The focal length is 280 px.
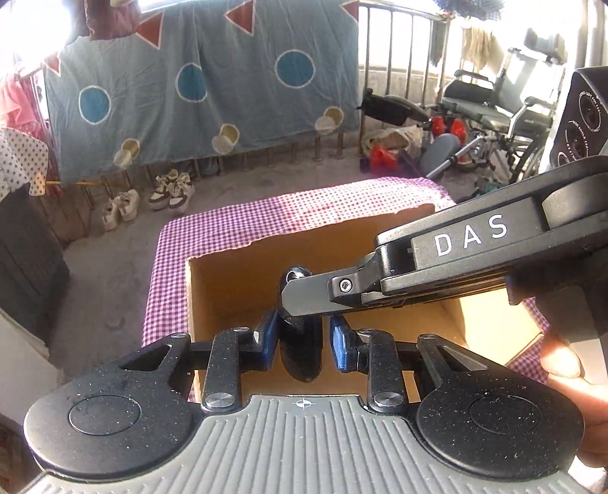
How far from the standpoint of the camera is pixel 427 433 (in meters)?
0.046

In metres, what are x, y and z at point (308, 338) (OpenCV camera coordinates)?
(0.002, 0.042, 0.132)

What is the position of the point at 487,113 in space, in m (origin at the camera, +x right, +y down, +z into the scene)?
(0.785, -0.590, 0.944)

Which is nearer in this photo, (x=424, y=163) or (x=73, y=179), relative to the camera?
(x=424, y=163)

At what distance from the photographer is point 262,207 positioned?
49.9 cm

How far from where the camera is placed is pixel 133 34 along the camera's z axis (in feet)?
2.710

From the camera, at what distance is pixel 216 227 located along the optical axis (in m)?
0.458

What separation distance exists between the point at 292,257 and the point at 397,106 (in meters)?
0.950

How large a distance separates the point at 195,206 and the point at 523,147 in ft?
5.022

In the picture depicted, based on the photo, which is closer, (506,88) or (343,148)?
(506,88)

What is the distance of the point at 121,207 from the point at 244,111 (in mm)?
779

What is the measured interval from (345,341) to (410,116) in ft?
3.918

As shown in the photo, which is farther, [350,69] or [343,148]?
[343,148]

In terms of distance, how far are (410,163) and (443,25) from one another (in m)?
1.086

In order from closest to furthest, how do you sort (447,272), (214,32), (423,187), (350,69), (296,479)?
(296,479), (447,272), (423,187), (214,32), (350,69)

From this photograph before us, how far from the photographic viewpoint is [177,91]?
3.568 feet

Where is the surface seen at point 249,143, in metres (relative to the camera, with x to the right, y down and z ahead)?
(-0.289, -0.544, 1.381)

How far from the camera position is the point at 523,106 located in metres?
0.763

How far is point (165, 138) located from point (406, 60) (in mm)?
1367

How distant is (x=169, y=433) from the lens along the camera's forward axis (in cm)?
4.5

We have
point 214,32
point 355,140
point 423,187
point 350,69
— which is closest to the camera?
point 423,187

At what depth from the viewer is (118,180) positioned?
4.280 ft

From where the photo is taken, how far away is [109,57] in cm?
85.2
